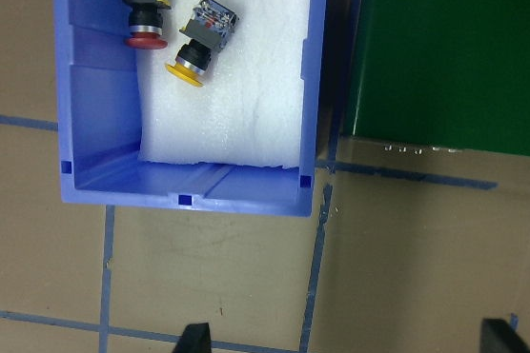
(1) How much farther forward along the tool axis is the red-capped button near (x=146, y=11) than the fingertips? Roughly is fine. Say it as you would aloud.
Solution: two hundred sixty-five millimetres
(2) Compared with the jaws, is the red-capped button near (x=146, y=11) on the left or the right?
Solution: left
(3) The yellow-capped button near (x=198, y=38), left or right of the fingertips, and how much? Roughly is fine. Say it as you would aloud.
Solution: left one hundred fourteen millimetres
(4) Along the tool's pointing axis, how far past the tip is the yellow-capped button near (x=198, y=38)? Roughly is fine. Say it as you would aloud.
Solution: two hundred sixty-two millimetres
